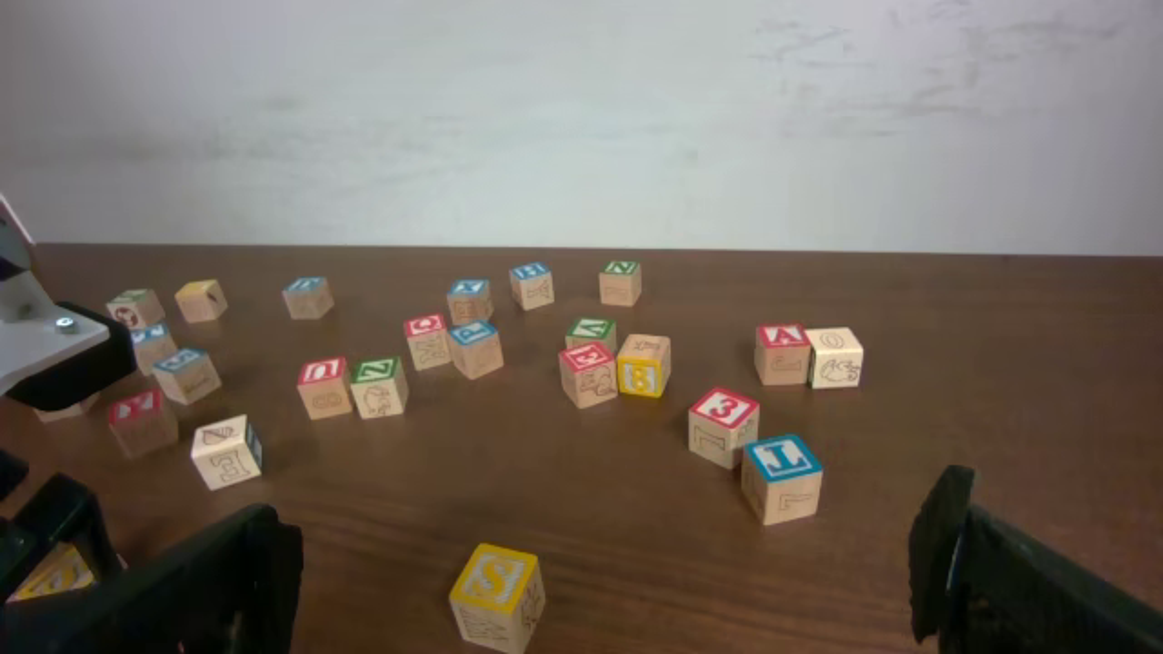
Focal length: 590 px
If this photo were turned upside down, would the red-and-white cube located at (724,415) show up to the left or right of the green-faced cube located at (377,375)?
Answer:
Left.
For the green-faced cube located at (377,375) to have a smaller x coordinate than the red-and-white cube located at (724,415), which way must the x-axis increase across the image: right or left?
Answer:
Right.
